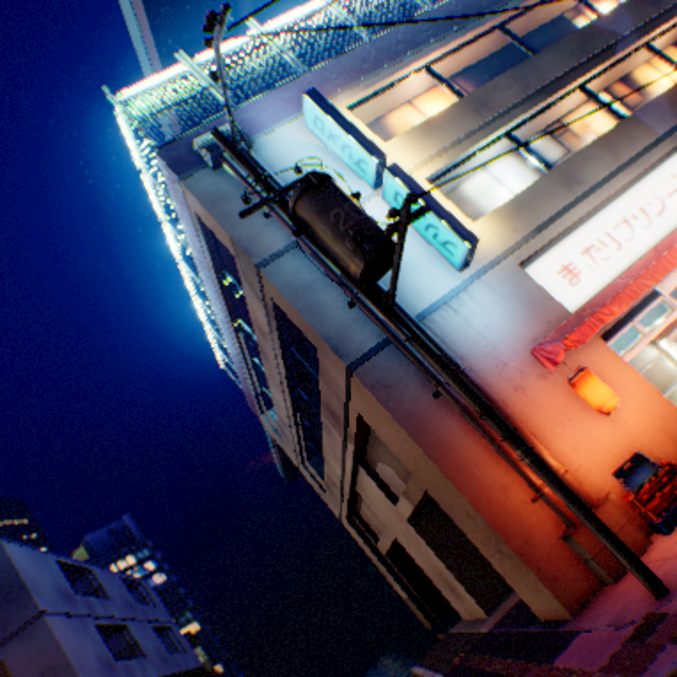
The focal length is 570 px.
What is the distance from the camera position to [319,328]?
11.3 metres

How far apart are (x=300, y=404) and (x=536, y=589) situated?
1062 cm

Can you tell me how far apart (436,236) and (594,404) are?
4.61 m

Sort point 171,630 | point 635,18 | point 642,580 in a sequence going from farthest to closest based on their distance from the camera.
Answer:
point 171,630 > point 635,18 > point 642,580

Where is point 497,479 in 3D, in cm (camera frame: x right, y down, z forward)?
(286, 255, 992)

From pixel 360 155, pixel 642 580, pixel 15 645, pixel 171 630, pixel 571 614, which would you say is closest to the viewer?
pixel 642 580

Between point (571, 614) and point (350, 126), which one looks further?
point (350, 126)

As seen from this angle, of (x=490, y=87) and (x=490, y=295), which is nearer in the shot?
(x=490, y=295)

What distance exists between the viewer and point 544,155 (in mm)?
15046

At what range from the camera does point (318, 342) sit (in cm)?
1161

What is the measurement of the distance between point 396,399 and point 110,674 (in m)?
16.2

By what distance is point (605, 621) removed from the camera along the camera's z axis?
7.57 m

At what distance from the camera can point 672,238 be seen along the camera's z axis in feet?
39.5

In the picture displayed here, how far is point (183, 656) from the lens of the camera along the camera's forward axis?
1142 inches

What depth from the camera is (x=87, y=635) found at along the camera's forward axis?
65.1ft

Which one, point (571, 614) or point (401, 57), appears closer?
point (571, 614)

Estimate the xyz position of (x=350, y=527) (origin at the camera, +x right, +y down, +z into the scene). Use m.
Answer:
(0.54, 8.15, 23.91)

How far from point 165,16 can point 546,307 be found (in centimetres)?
2247

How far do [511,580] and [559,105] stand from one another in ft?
39.6

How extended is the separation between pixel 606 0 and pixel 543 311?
12.8m

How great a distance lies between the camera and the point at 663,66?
55.0 ft

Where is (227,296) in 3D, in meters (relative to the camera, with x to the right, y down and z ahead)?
(-3.20, -1.17, 16.91)

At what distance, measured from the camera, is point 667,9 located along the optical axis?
16.3m
